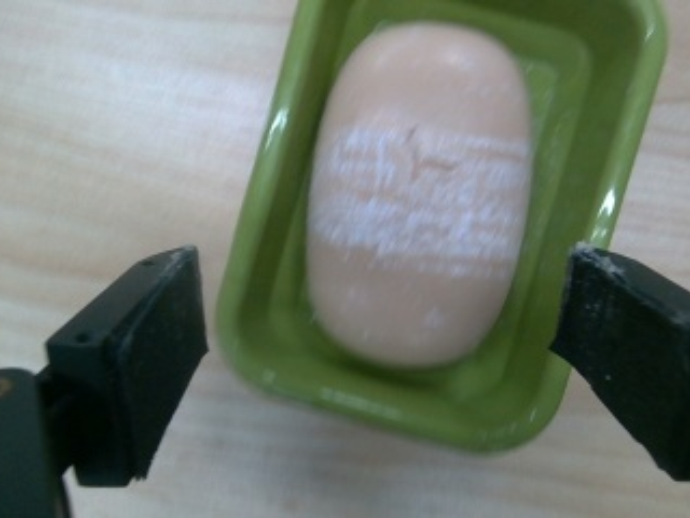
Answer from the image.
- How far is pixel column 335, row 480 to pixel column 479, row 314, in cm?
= 8.2
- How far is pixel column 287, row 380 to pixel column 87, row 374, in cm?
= 6.2
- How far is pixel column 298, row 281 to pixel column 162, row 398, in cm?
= 6.0
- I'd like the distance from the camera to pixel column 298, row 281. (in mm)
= 135
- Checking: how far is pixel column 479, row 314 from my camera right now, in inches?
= 4.6
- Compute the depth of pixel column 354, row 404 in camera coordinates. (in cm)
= 12.0
